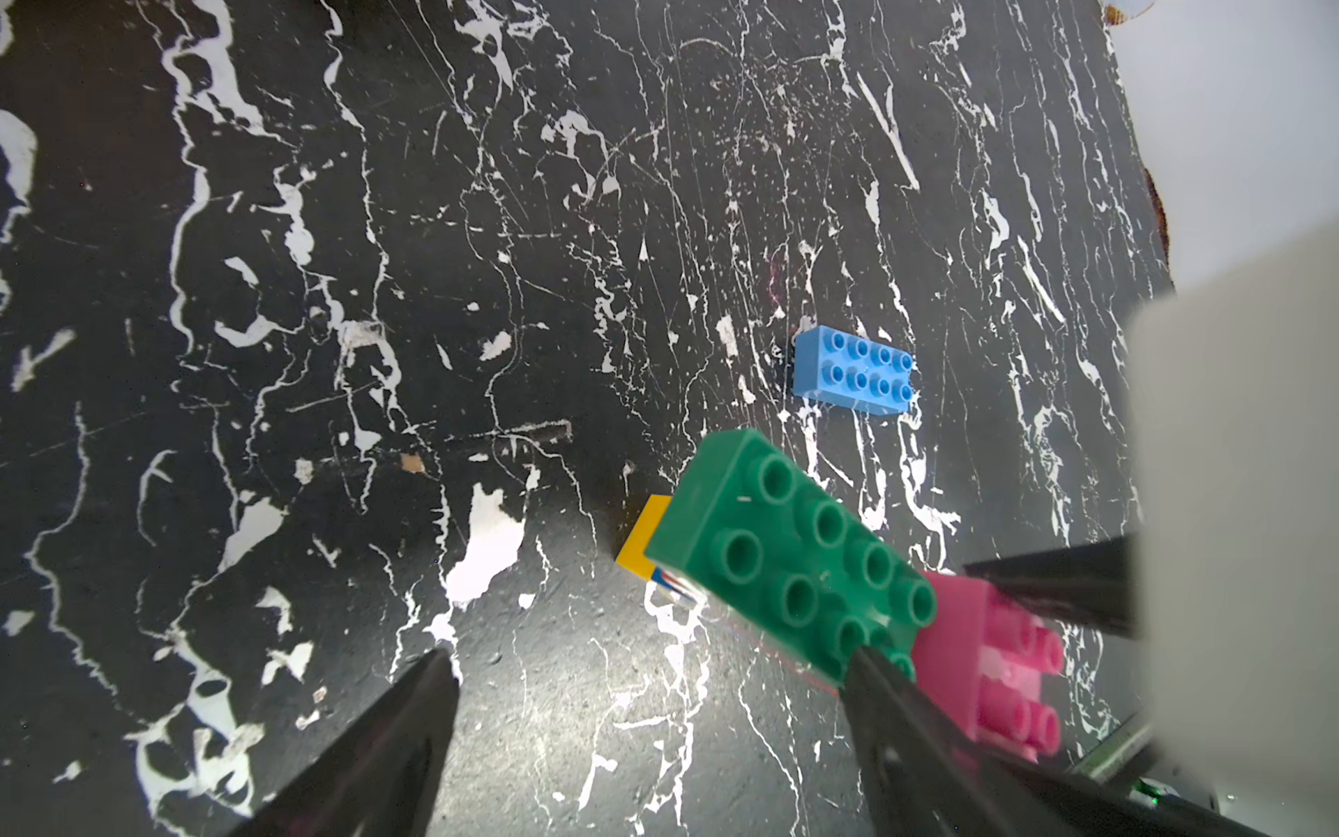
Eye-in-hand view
Q1. The green brick near (755, 533) — how wide is it in reality? Report lengths in inches.
A1. 1.1 inches

Q2. Which is farther out, the light blue block near (853, 373) or the green brick near (755, 533)?
A2. The light blue block

Q3. Looking at this picture, how long is the green brick near (755, 533)? Report lengths in inches.
A3. 2.5 inches

